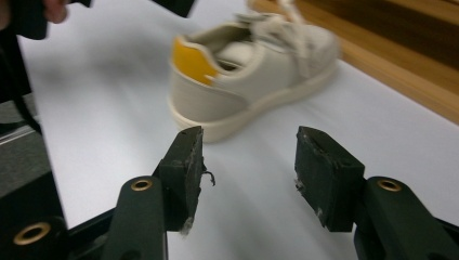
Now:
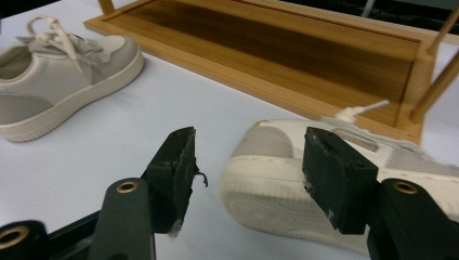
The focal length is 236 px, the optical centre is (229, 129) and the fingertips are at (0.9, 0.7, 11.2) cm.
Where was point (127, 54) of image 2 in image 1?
[330, 55]
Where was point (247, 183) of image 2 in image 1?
out of view
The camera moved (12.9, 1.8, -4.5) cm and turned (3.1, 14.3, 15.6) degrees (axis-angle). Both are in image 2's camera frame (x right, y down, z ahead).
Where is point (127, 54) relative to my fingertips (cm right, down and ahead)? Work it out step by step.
In image 1: (330, 55)
Lens distortion: small
Corrected for the turn = (330, 55) rotated by (-3.1, -14.3, -15.6) degrees = (246, 58)
Parallax in x = 246 - 127 = 119 px
Pixels from centre = 246 - 229 = 17 px
Depth = (focal length · move right - pixels from centre · move ahead) / parallax = (236 · 12.9 - 17 · (-4.5)) / 119 = (3044.4 - (-76.5)) / 119 = 3120.9 / 119 = 26.2 cm
Right of the camera = (x - centre x) · depth / focal length = (127 - 229) · 26.2 / 236 = -11.3 cm
Down from the camera = (y - centre y) · depth / focal length = (54 - 129) · 26.2 / 236 = -8.3 cm
Offset = (right, down, depth) - fingertips = (-11.3, -8.3, 26.2) - (0.9, 0.7, 11.2) = (-12.2, -9.0, 15.0) cm
Would the fingertips close on that exact spot? no
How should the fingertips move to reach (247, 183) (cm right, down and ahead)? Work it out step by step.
In image 1: out of view, so can't triangulate
Depth by eye ≈ 12.3 cm
Right of the camera = (x - centre x) · depth / focal length = (247 - 229) · 12.3 / 236 = 0.9 cm
Down from the camera = (y - centre y) · depth / focal length = (183 - 129) · 12.3 / 236 = 2.8 cm
Offset = (right, down, depth) - fingertips = (0.9, 2.8, 12.3) - (0.9, 0.7, 11.2) = (0.0, 2.1, 1.1) cm
Would the fingertips close on that exact spot? no
